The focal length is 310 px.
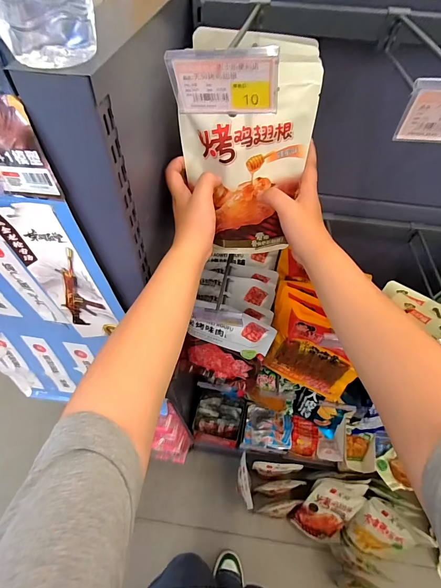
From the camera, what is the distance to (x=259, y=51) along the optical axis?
213 mm

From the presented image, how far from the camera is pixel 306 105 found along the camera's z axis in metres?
0.359

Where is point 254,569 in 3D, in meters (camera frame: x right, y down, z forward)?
(0.116, 0.945, 1.074)

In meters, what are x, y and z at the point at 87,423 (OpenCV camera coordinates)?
(-0.103, 0.101, 0.244)

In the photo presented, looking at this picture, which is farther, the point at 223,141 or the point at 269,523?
the point at 269,523

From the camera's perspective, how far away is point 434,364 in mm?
273

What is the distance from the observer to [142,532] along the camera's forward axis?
1.029 metres

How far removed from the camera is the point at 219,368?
686 millimetres

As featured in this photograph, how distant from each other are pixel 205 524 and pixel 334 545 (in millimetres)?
441

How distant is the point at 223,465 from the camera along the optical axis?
120.3 cm

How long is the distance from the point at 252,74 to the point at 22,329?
562 mm

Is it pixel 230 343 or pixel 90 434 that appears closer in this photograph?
pixel 90 434

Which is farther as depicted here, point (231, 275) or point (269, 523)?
point (269, 523)

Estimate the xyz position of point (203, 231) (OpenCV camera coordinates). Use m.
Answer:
(-0.020, -0.073, 0.370)

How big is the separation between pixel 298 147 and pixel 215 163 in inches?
4.20

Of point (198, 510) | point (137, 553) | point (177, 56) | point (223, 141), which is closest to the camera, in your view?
point (177, 56)

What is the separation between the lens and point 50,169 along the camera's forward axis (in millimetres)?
272

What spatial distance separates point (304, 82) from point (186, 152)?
162mm

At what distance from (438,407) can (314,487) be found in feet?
3.182

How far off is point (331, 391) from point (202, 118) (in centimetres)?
58.3

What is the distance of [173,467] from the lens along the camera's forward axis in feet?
3.818

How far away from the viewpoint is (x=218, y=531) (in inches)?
43.45

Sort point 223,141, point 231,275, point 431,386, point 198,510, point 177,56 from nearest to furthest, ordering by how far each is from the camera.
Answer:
point 177,56
point 431,386
point 223,141
point 231,275
point 198,510
